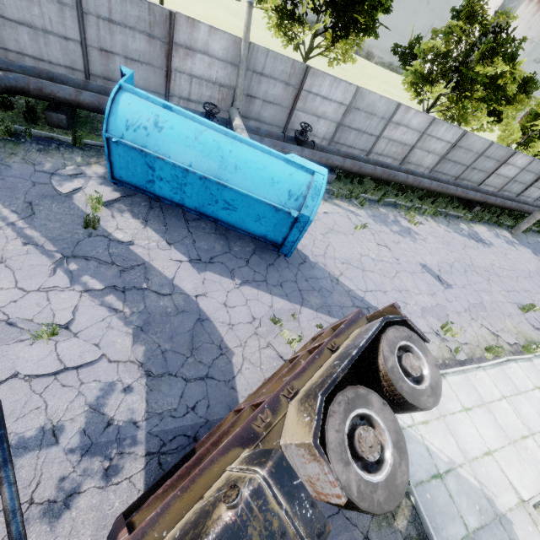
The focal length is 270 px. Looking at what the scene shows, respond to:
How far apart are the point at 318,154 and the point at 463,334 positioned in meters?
9.39

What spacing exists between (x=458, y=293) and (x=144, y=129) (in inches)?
502

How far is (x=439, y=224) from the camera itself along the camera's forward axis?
50.5ft

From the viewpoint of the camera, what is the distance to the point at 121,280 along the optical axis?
629 centimetres

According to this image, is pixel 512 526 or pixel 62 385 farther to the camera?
pixel 512 526

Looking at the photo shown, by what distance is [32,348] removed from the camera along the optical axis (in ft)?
16.2

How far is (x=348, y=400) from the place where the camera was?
10.9 feet

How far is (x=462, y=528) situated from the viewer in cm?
550

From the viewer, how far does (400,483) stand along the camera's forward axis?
308cm

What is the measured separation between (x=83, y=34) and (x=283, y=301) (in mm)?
11801

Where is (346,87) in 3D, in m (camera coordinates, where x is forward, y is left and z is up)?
(13.24, -3.75, 8.96)

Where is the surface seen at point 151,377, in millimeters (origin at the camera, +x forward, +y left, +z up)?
(5285, 2321, -2106)

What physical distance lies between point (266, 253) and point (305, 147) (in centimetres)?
703

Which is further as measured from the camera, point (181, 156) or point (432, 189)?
point (432, 189)

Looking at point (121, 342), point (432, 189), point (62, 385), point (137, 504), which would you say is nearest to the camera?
point (137, 504)

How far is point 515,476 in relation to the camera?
662 cm

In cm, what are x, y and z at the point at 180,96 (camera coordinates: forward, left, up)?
(1190, 396, 764)

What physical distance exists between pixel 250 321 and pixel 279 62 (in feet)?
37.9

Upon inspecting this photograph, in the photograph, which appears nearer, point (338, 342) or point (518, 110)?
point (338, 342)

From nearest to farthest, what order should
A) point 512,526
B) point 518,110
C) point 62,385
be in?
point 62,385 < point 512,526 < point 518,110

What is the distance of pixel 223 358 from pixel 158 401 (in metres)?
1.52

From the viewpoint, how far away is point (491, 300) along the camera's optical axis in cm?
1190

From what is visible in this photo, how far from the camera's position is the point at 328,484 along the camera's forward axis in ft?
9.00
